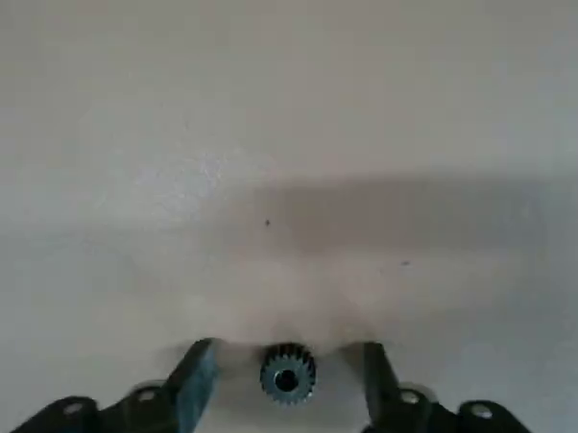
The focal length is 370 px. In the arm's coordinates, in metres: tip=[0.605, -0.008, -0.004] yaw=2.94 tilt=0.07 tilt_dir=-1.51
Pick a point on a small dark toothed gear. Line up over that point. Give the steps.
Small dark toothed gear: pixel (289, 365)
Going straight down, the gripper lands at: (289, 356)
Error right in the picture ≈ 0.002 m
Error up in the picture ≈ 0.001 m
Picture right, in the arm's axes = (cos(yaw), sin(yaw)) = (cos(2.94), sin(2.94)) = (-0.980, 0.200)
Picture up, in the arm's axes = (-sin(yaw), cos(yaw)) = (-0.200, -0.980)
Move = error right × picture right + error up × picture up = 0.002 × (-0.980, 0.200) + 0.001 × (-0.200, -0.980) = (-0.002, -0.001) m
New position = tip + move = (0.605, -0.008) + (-0.002, -0.001) = (0.603, -0.009) m
Length of the move = √((-0.002)² + (-0.001)²) = 0.002 m
Lined up already (within 0.02 m)? 0.002 < 0.02, so yes
